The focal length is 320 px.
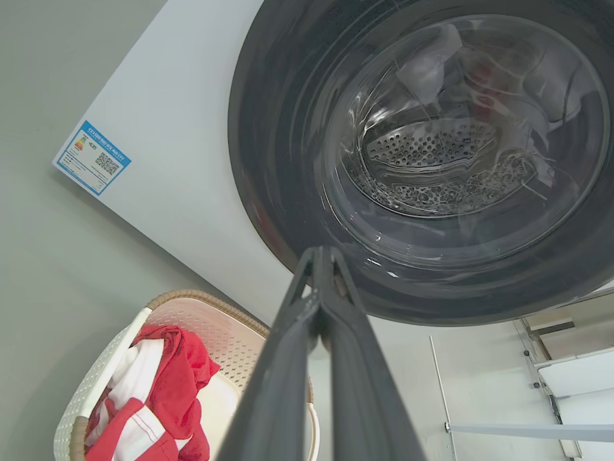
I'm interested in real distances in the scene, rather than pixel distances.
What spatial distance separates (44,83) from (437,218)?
600 mm

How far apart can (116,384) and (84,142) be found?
0.299 m

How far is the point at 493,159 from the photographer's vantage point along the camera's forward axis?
39.4 cm

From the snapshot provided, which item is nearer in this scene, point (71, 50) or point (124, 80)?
point (124, 80)

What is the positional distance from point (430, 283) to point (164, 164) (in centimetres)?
39.5

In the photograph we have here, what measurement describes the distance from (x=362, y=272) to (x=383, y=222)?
0.259 feet

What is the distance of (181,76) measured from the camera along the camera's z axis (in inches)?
13.36

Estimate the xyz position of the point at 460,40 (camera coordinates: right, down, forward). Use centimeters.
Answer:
(14.8, -18.3, 30.7)

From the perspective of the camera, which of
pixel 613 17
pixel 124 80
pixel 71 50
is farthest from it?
pixel 71 50

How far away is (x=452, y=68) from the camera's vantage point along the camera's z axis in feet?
1.082

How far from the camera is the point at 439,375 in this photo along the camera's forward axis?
131.3 centimetres

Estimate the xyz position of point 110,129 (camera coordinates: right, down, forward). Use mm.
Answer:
(-236, -122, 394)

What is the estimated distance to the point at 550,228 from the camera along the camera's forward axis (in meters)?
0.387

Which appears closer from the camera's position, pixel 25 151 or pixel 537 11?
pixel 537 11

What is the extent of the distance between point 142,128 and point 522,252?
0.501 metres

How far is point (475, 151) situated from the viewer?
39.3cm

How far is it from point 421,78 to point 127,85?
313mm

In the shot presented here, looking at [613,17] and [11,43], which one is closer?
[613,17]

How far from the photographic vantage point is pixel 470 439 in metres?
1.341

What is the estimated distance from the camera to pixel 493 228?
1.397 ft

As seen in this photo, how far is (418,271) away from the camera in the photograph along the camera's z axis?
17.68 inches

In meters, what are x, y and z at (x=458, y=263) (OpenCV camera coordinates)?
(0.212, 0.046, 0.437)

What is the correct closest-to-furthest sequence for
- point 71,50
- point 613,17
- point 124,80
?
point 613,17 → point 124,80 → point 71,50
